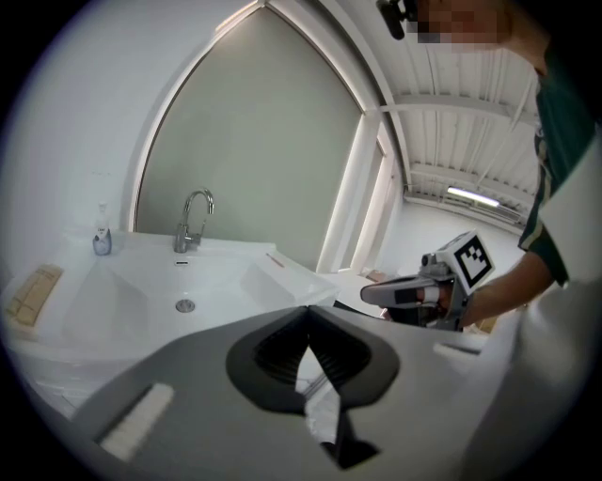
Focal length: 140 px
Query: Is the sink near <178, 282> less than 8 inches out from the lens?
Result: No
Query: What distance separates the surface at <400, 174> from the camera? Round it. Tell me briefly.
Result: About 100 inches.
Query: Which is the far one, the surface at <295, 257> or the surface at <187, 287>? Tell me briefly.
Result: the surface at <295, 257>
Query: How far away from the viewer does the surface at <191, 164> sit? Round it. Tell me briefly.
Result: 20 inches.
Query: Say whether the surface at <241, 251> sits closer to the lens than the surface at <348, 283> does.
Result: Yes
